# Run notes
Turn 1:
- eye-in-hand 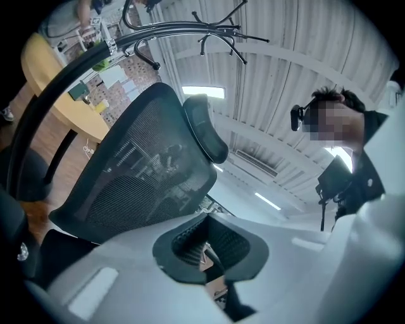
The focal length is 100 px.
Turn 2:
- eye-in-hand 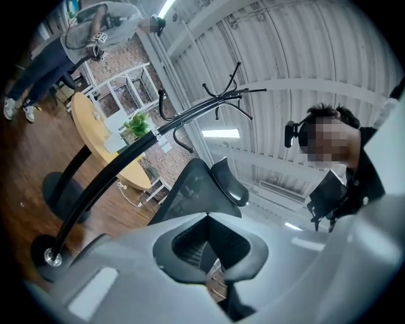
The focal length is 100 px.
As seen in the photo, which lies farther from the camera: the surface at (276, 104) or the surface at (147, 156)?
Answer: the surface at (147, 156)
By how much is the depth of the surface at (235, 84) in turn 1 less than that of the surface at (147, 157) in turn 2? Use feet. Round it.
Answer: 3 feet
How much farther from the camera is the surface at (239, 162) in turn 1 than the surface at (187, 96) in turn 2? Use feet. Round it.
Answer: 2 feet
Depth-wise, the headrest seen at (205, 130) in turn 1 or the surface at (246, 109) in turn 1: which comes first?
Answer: the headrest seen at (205, 130) in turn 1
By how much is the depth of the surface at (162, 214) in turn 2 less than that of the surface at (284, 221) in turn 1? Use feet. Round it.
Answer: 9 feet
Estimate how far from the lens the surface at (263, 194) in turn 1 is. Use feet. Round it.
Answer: about 11 feet
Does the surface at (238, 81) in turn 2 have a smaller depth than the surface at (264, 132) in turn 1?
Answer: yes
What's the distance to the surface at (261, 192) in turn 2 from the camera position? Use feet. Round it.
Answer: about 9 feet
